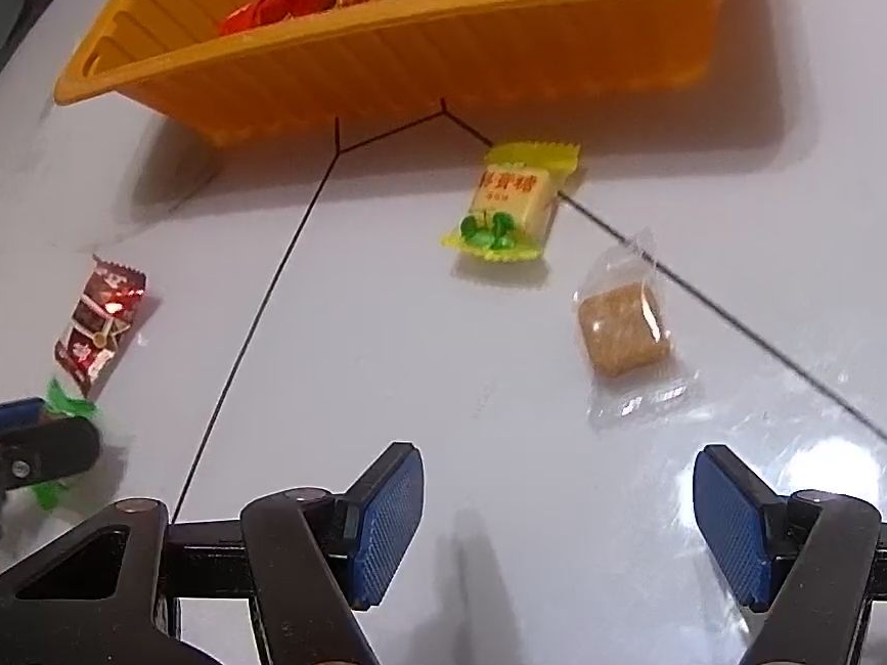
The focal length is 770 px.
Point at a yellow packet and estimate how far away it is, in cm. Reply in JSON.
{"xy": [517, 194], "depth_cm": 23.5}
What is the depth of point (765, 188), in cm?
22.9
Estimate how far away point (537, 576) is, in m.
0.189
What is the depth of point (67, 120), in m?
0.376
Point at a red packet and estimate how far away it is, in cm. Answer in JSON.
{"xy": [101, 319], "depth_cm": 26.1}
